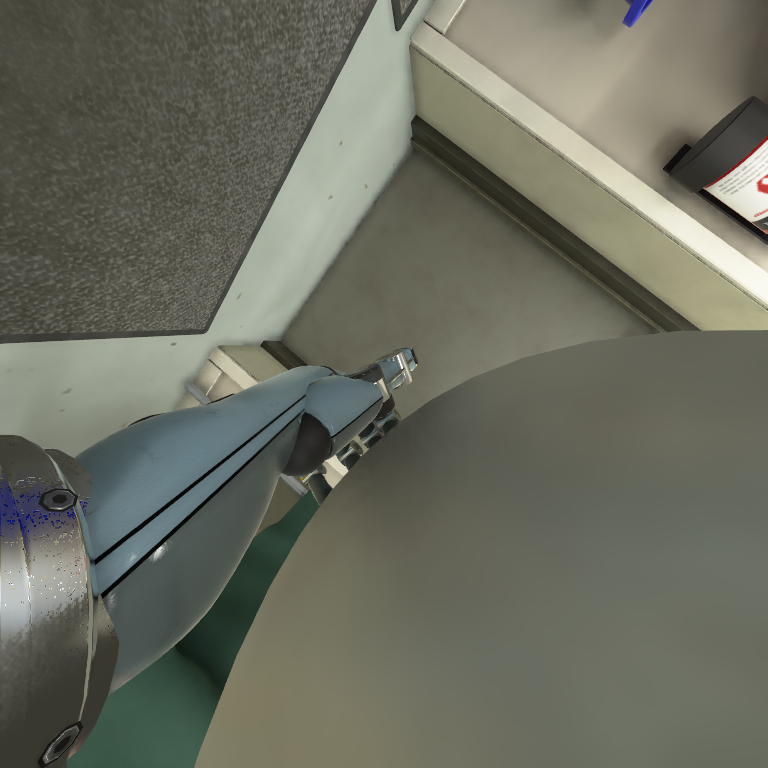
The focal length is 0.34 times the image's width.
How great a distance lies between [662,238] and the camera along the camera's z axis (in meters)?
0.66

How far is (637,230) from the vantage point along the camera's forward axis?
69.2cm

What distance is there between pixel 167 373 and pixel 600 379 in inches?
37.85

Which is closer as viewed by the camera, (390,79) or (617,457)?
(617,457)

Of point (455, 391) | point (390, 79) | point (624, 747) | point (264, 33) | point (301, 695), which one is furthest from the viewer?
point (390, 79)

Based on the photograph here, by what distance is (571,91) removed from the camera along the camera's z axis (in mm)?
651

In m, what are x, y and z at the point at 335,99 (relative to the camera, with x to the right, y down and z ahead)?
(-0.106, -0.620, 0.637)

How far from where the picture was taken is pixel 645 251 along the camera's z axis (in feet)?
2.39

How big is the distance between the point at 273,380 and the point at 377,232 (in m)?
1.09

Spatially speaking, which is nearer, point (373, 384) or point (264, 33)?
point (373, 384)

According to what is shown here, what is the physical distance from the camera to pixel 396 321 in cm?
108.9

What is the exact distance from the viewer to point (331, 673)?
0.10 m

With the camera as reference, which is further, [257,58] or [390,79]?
[390,79]

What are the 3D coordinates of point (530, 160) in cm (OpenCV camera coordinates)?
(37.0, -56.4, 73.9)

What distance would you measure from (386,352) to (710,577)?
1.06 meters

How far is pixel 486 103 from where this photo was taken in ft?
2.25

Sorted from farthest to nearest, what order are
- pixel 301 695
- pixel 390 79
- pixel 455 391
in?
pixel 390 79 > pixel 455 391 > pixel 301 695

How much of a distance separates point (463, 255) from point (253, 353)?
0.80 m

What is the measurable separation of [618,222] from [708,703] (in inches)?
37.33

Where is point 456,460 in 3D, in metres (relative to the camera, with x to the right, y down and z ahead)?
(0.032, 0.034, 0.131)

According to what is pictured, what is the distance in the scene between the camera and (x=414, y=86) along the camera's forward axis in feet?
2.64

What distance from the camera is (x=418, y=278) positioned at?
1055 mm

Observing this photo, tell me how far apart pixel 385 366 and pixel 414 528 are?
0.08 metres
